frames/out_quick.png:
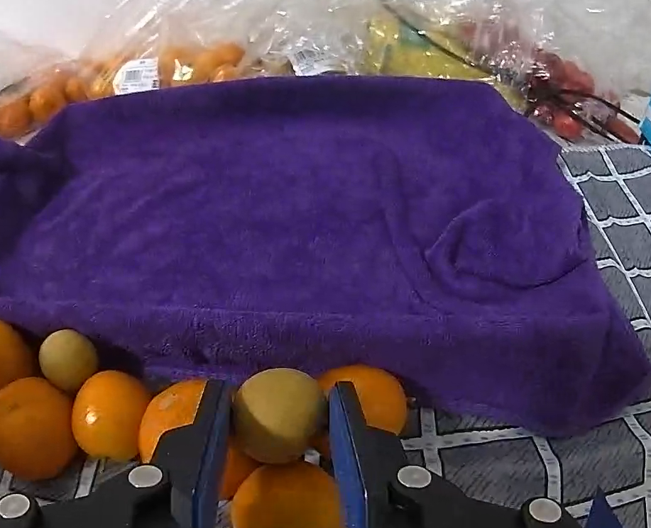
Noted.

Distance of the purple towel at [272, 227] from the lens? Approx. 22.2 cm
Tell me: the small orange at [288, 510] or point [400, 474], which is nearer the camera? Point [400, 474]
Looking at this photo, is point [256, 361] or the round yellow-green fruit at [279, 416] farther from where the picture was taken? Point [256, 361]
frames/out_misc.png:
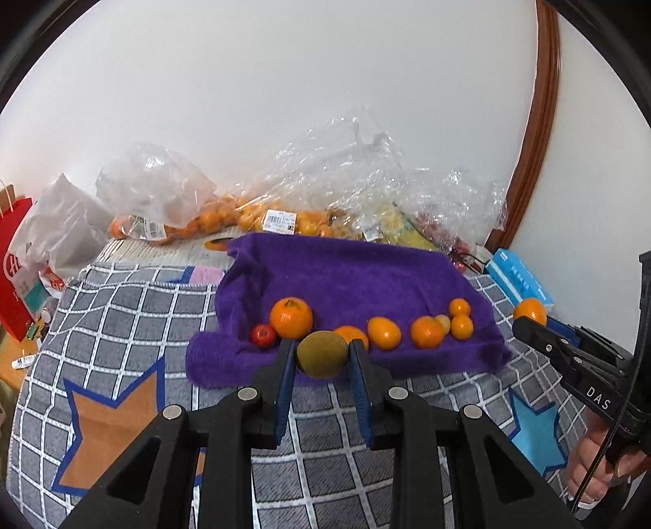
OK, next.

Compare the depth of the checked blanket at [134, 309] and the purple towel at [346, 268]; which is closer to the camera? The checked blanket
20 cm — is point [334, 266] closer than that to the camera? No
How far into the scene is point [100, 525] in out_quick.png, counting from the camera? Approx. 5.5 cm
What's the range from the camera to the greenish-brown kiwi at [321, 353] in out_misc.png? Approx. 11.0 cm
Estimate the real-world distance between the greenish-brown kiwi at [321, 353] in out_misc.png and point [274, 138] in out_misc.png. Approx. 42.0 cm
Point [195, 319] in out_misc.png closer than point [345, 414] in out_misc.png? No
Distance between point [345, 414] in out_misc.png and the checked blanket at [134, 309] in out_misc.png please Approx. 25.4 cm
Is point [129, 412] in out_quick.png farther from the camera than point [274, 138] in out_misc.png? No
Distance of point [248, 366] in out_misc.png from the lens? Approx. 18.8 cm
